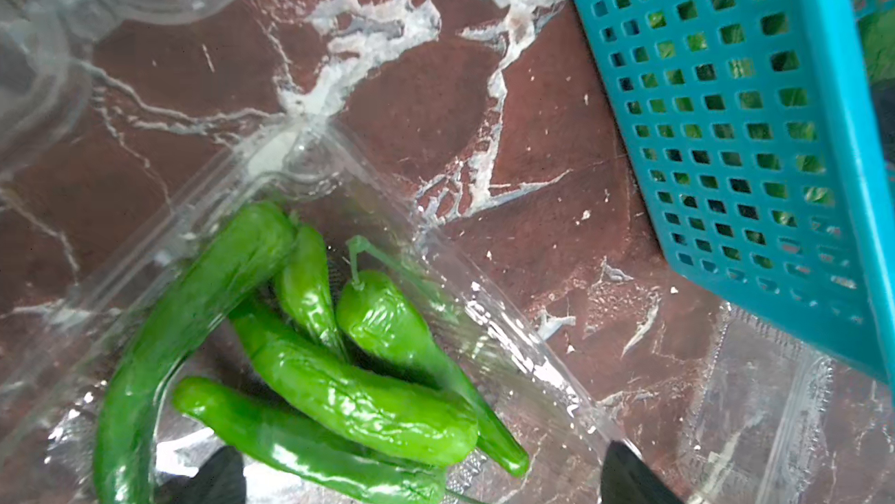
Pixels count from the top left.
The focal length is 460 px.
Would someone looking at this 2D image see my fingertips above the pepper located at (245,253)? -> No
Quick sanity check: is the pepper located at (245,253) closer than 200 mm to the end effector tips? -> Yes
